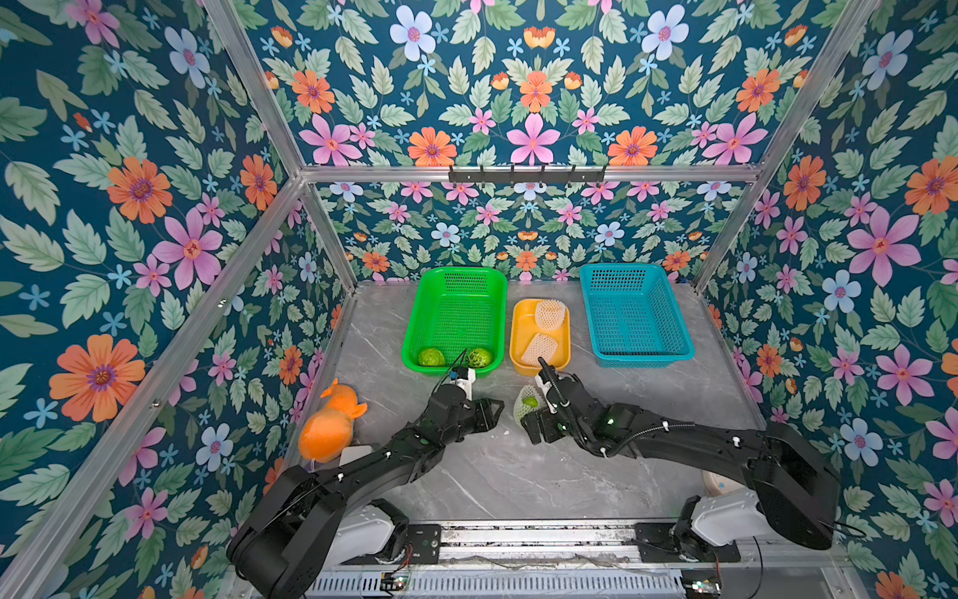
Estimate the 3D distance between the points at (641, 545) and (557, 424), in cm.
30.7
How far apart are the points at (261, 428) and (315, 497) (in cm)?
50.1
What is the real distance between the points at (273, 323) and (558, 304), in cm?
74.1
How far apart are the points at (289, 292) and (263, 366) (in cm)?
20.3
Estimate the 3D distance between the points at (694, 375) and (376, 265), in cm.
103.1
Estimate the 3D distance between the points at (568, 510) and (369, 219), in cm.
93.3
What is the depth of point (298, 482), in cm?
44.8
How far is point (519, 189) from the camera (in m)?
1.004
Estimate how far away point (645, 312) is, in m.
1.145
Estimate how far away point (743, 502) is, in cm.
53.8
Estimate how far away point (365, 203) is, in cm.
103.1
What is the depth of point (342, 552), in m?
0.531
